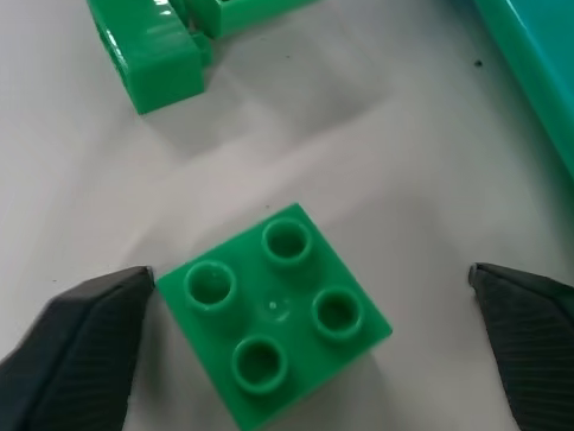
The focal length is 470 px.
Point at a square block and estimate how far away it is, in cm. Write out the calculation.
Location: (272, 316)
Edge pixels: (219, 244), (321, 385)
Apparent size = sqrt((321 - 219)^2 + (385 - 244)^2) = 174 px
True size ≈ 3.1 cm
Distance from the camera = focal length * true size / apparent size = 470 * 3.1 / 174 = 8.4 cm
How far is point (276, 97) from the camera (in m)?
0.127
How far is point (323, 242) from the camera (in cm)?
8.9
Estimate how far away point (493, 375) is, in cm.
9.8
